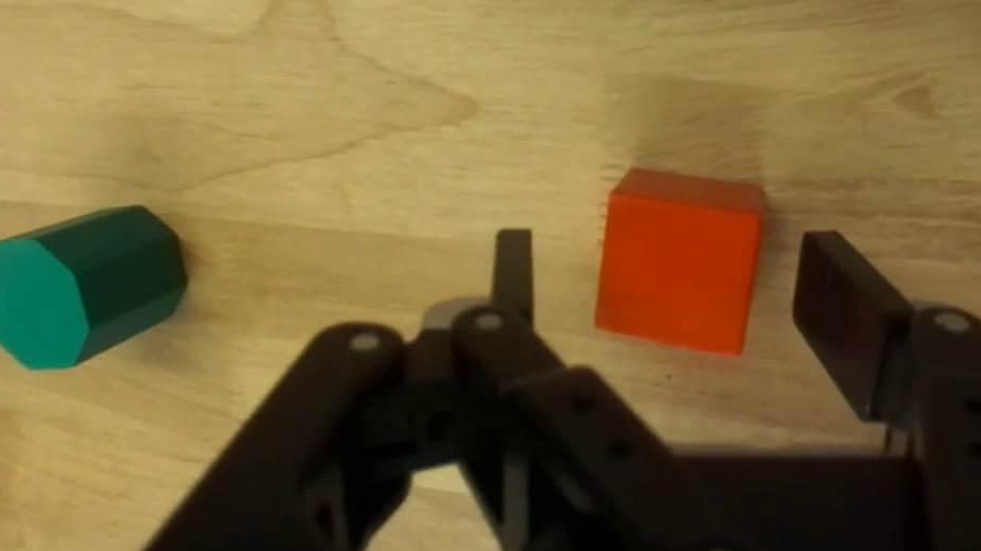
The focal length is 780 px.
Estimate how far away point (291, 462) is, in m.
0.091
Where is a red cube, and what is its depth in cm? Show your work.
Pixel: (676, 265)
Edge pixels: (602, 250), (755, 272)
Apparent size = √((755 - 602)² + (272 - 250)²) = 155 px
Real size ≈ 3.2 cm
Depth = focal length × real size / apparent size = 780 × 3.2 / 155 = 16.1 cm
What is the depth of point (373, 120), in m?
0.213
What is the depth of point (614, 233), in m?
0.170
